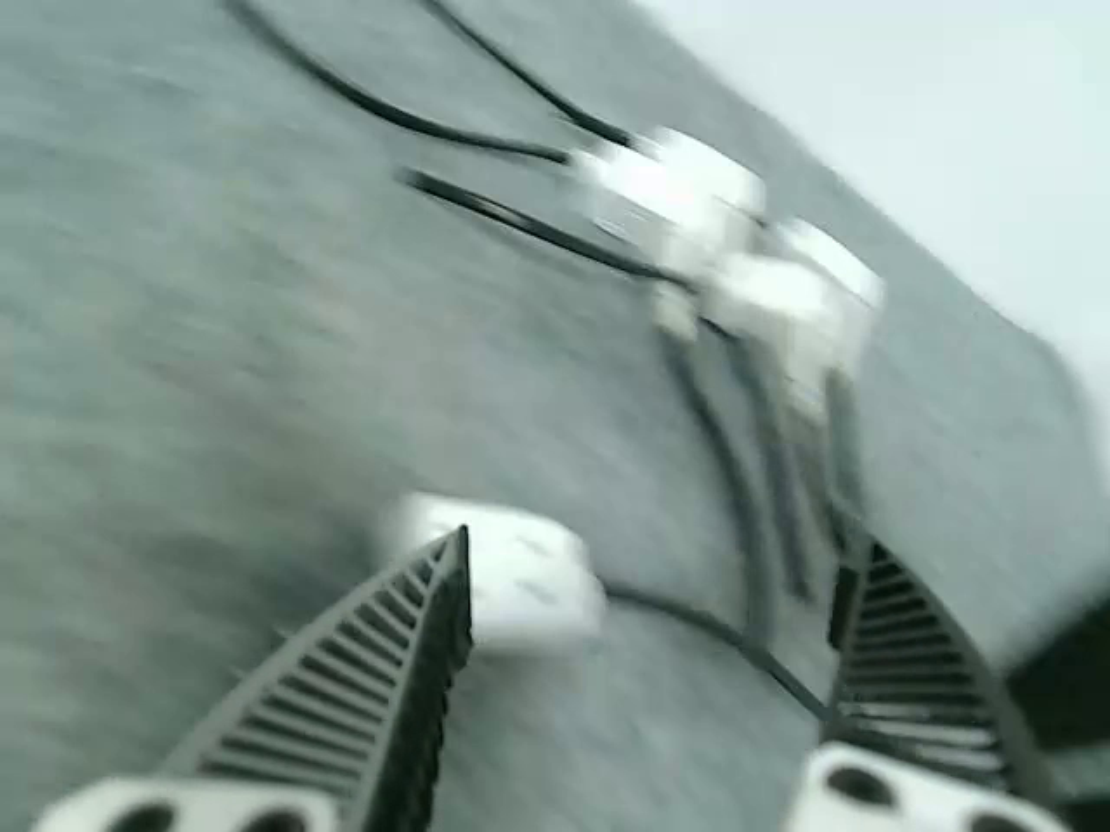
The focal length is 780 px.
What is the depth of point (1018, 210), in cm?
56.4
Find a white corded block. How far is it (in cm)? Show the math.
Pixel: (538, 597)
Opposite edges: (486, 648), (508, 508)
Apparent size = sqrt((508 - 486)^2 + (648 - 508)^2) = 142 px
Physical size ≈ 3.5 cm
Depth = focal length * physical size / apparent size = 780 * 3.5 / 142 = 19.2 cm
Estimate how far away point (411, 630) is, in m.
0.100
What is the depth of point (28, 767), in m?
0.133
